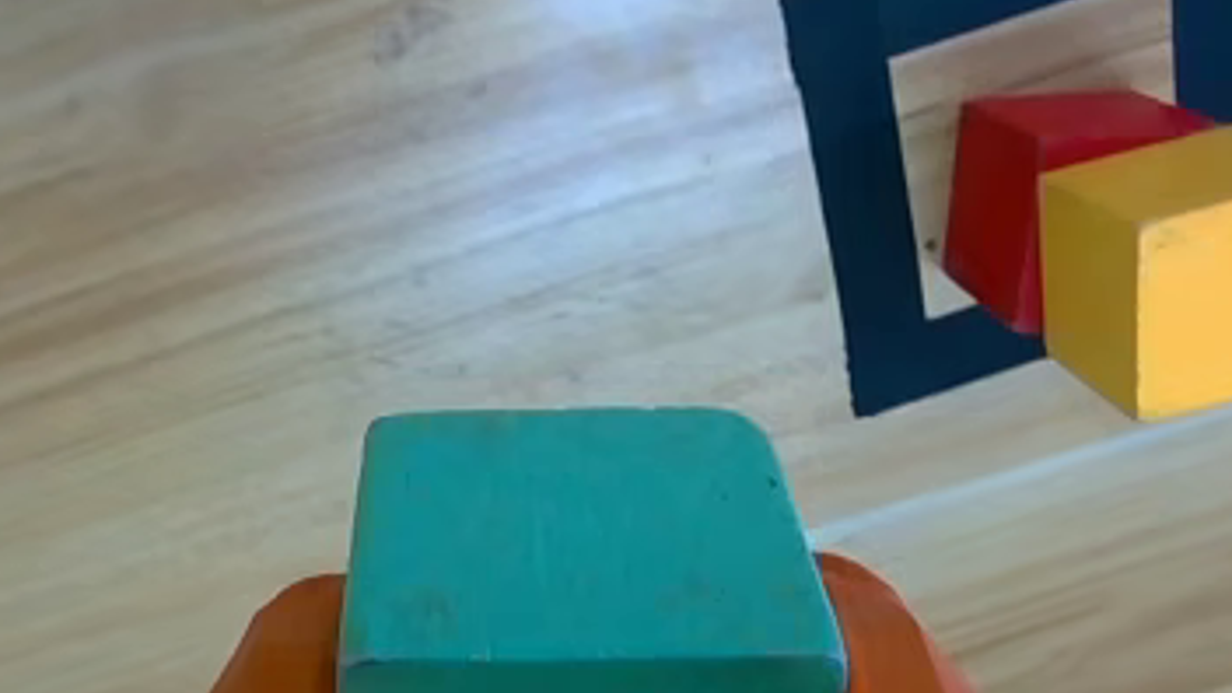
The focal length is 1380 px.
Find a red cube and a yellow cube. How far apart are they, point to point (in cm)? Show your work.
Red cube: at (1020, 141), depth: about 27.6 cm
Yellow cube: at (1198, 257), depth: about 23.9 cm
Offset in the image plane: about 3.5 cm
Depth offset = 27.6 - 23.9 = 3.7 cm
Straight-line distance = sqrt(offset in the image plane^2 + depth offset^2) = sqrt(3.5^2 + 3.7^2) = 5.1 cm
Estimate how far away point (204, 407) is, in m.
0.321
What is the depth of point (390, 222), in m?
0.304
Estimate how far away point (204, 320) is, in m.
0.310
